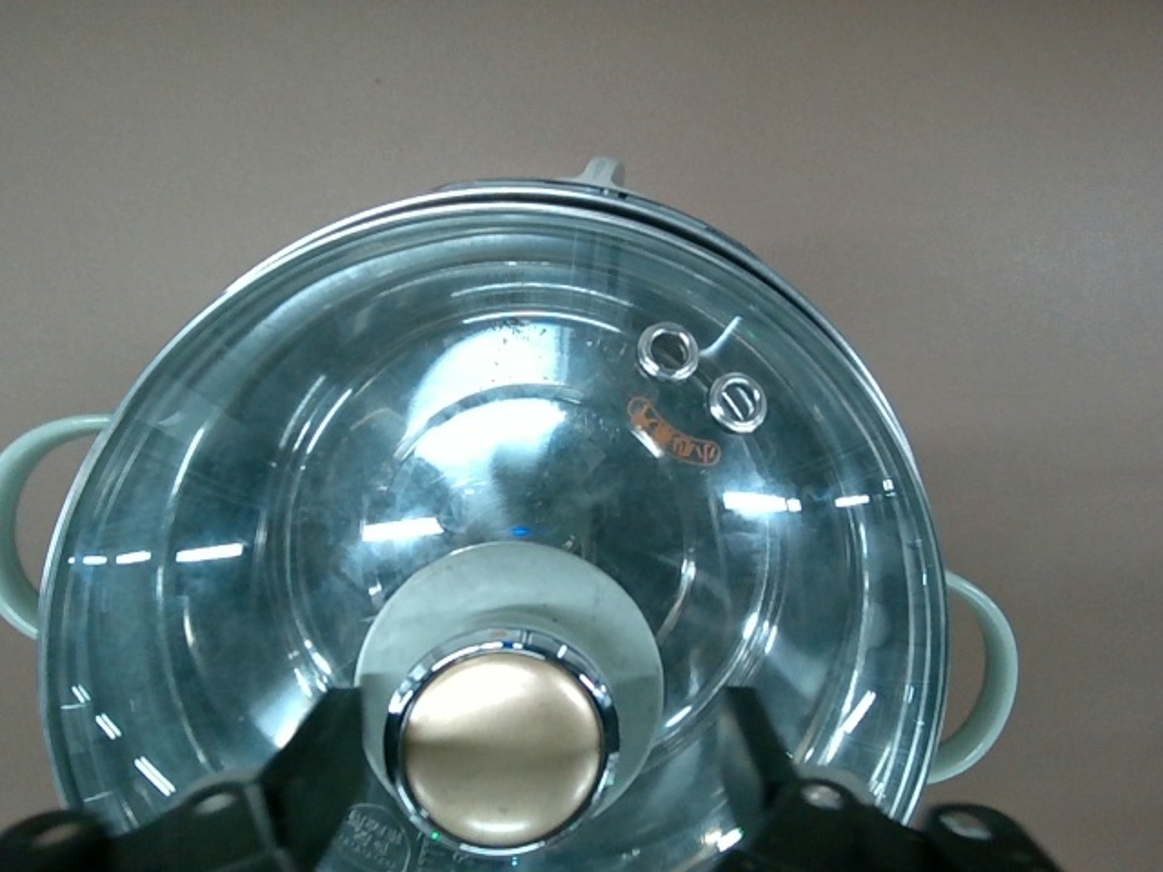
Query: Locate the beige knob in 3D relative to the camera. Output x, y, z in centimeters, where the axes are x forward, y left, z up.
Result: (13.3, 1.5, -5.8)
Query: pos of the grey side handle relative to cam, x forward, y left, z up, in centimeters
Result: (22.1, -13.1, -7.1)
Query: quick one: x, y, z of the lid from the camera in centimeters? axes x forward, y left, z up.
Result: (19.2, 1.1, -0.3)
